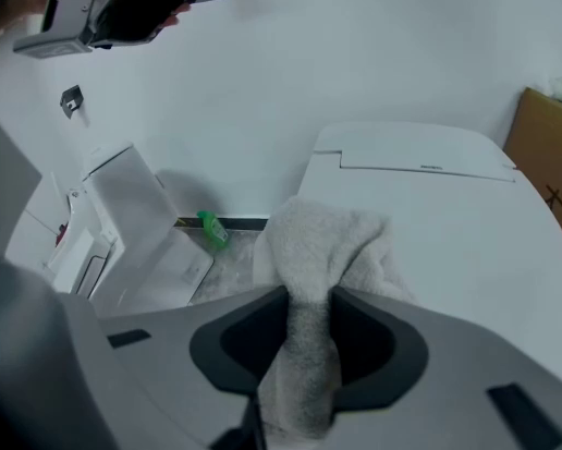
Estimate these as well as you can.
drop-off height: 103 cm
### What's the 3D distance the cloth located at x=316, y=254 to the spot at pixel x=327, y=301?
31 millimeters

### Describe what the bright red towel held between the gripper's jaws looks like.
It's not red; it's a pale, fluffy towel.

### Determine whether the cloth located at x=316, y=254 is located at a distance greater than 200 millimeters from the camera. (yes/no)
No

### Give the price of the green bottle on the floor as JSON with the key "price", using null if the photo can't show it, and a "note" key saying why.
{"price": null, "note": "The photo doesn't show what the bottle cost."}

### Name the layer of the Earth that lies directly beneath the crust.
The mantle.

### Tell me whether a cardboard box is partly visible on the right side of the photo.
Yes, part of a brown cardboard box is visible at the right edge.

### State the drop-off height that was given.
The drop-off height given is 103 cm.

